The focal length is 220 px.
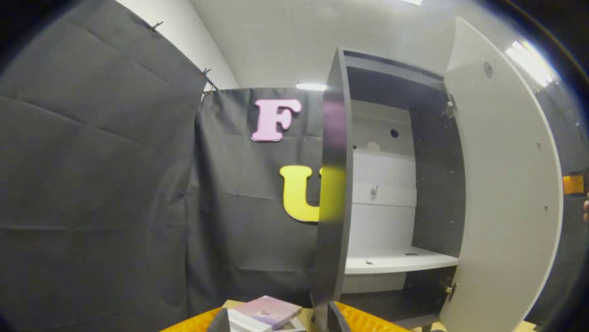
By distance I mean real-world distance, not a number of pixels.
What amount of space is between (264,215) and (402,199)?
66.7 cm

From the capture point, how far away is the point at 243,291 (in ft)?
2.95

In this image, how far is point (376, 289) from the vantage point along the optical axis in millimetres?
626

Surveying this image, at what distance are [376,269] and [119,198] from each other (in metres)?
0.90

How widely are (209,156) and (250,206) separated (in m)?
0.40

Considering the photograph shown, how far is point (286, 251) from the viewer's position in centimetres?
97.8

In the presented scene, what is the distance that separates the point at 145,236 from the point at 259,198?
61.4 cm

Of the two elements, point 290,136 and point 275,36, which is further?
point 275,36

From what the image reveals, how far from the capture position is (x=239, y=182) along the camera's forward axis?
1.11 meters

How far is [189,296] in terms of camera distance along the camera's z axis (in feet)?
2.77

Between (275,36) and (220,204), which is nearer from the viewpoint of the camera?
(220,204)

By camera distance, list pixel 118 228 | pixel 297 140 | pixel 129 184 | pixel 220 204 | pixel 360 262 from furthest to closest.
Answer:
pixel 297 140, pixel 220 204, pixel 129 184, pixel 118 228, pixel 360 262

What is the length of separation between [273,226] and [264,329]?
63.7cm

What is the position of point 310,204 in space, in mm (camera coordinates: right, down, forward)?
(91, 238, 1131)

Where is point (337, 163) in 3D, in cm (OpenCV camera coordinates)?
(11.1, -1.1, 54.4)

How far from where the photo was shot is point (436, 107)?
24.79 inches

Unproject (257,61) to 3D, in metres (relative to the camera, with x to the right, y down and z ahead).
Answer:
(-0.492, -1.797, 2.784)

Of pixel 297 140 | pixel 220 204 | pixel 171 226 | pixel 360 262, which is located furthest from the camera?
pixel 297 140

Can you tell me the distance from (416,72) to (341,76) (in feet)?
1.01

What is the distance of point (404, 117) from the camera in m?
0.84

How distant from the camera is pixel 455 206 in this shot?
1.637ft

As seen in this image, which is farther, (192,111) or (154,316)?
(192,111)

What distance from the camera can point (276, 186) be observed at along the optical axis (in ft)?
3.69
